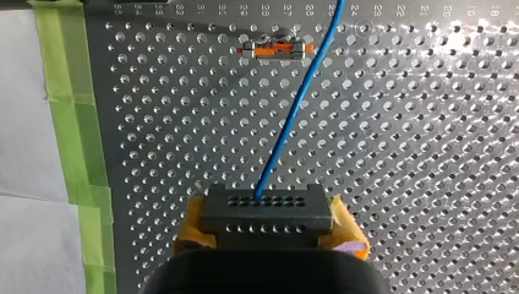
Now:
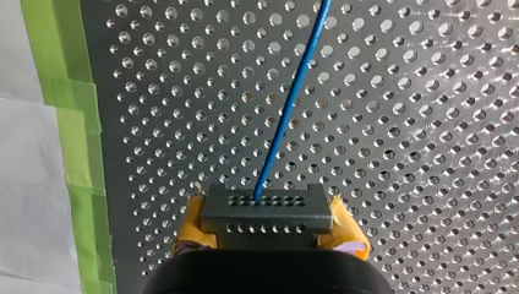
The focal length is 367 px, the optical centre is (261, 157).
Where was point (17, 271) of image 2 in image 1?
out of view
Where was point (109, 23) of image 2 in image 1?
[123, 145]
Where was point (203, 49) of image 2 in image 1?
[193, 161]
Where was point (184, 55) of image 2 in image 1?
[178, 165]
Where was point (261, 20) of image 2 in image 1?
[234, 141]
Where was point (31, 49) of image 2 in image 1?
[60, 163]
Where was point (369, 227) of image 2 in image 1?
hidden
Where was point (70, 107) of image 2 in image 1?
[89, 204]
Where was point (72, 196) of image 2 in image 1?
[87, 274]
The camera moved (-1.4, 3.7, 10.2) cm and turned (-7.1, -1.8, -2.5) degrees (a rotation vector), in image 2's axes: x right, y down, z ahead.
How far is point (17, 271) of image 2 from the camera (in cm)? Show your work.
Match in image 1: out of view, so can't triangulate
Depth ≈ 44.9 cm
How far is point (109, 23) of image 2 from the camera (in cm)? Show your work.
Match in image 1: (123, 145)
Lens distortion: small
Without the rotation = (123, 145) rotated by (7.1, 1.8, 2.5) degrees = (136, 94)
Parallax in y = 94 − 23 = 71 px
Pixels from centre = 94 − 157 = -63 px
Depth = (focal length × move down − pixels from centre × move ahead) / parallax = (367 × 3.7 − (-63) × 10.2) / 71 = (1357.9 − (-642.6)) / 71 = 2000.5 / 71 = 28.2 cm
